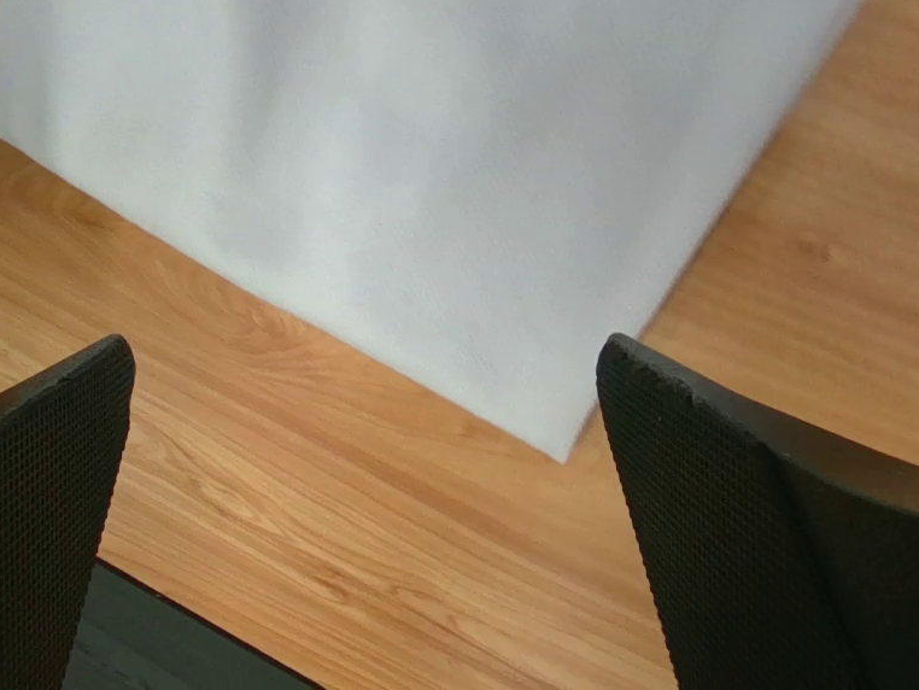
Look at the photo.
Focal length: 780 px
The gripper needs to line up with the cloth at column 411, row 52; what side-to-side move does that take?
It comes to 1.2cm to the right.
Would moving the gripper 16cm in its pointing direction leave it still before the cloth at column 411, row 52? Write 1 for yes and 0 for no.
0
